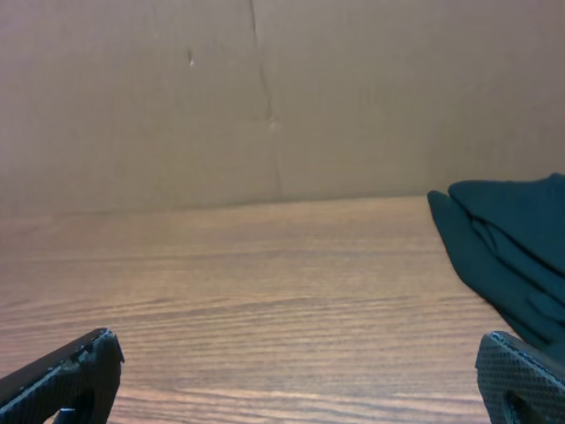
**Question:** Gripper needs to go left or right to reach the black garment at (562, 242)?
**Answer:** right

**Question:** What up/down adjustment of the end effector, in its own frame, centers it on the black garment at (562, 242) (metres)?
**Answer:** down 0.133

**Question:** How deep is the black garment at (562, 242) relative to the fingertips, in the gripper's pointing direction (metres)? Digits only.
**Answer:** 0.294

